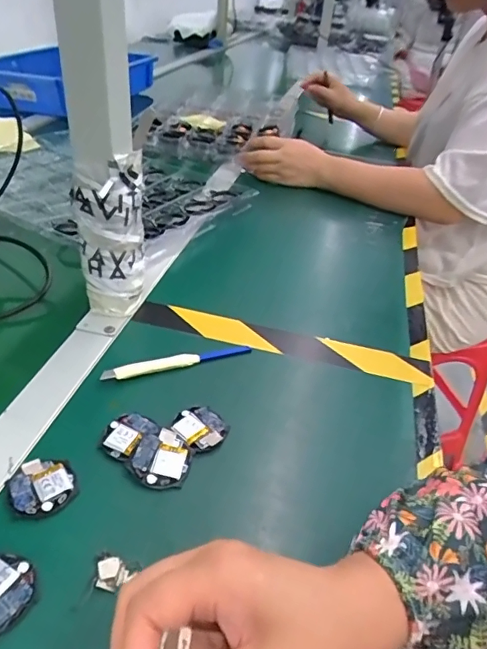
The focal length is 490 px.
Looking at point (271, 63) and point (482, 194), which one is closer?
point (482, 194)

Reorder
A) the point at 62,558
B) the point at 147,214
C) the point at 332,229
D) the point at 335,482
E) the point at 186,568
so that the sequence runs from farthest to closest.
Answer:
the point at 332,229 > the point at 147,214 > the point at 335,482 > the point at 62,558 > the point at 186,568

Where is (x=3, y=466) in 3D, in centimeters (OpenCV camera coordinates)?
(-17.2, 10.1, 34.7)

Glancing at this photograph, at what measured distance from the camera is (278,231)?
76.2 cm

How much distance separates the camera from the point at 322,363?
0.465m

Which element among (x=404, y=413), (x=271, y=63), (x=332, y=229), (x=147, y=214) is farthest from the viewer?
(x=271, y=63)

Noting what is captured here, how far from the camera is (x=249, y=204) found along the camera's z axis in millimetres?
724

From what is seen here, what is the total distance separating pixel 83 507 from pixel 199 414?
4.39 inches

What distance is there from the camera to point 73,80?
0.373m

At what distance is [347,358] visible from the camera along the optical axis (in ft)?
1.584

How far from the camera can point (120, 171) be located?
1.333 feet

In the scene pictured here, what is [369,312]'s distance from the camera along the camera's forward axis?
30.11 inches

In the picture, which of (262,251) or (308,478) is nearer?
(308,478)

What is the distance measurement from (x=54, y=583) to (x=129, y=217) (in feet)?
0.964

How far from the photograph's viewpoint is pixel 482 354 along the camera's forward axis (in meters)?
1.100

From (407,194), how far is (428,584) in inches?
27.25

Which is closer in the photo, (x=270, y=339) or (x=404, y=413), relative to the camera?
(x=404, y=413)

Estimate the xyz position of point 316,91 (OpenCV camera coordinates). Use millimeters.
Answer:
(167, -529, 1103)

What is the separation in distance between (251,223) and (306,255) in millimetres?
102

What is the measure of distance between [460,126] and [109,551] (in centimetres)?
77.5

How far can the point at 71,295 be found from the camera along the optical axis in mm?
626

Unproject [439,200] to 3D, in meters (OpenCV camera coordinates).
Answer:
(0.325, -0.205, 0.803)

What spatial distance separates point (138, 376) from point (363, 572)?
252 millimetres
